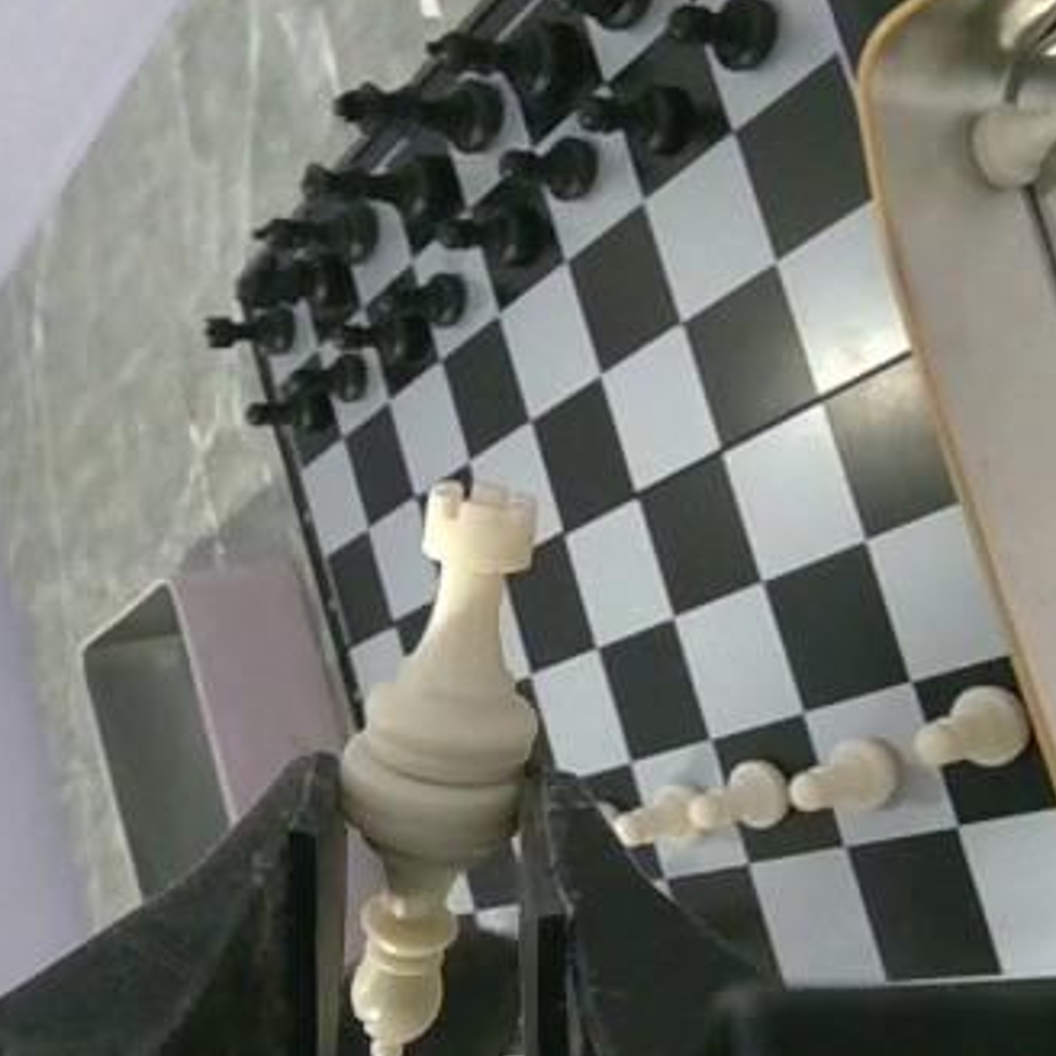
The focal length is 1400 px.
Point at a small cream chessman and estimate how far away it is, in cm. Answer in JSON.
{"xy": [439, 751], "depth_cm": 14.1}
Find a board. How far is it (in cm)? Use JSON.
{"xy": [668, 381], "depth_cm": 34.1}
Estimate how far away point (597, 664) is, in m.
0.38
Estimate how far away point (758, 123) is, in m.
0.31
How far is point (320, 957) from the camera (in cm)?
12.7
